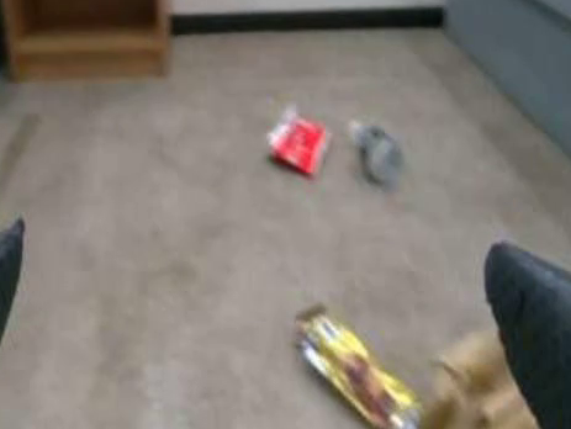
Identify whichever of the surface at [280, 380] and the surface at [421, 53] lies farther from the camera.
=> surface at [421, 53]
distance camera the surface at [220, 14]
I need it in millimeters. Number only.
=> 1862
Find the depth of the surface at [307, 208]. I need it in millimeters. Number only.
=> 1068
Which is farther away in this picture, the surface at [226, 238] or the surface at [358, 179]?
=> surface at [358, 179]
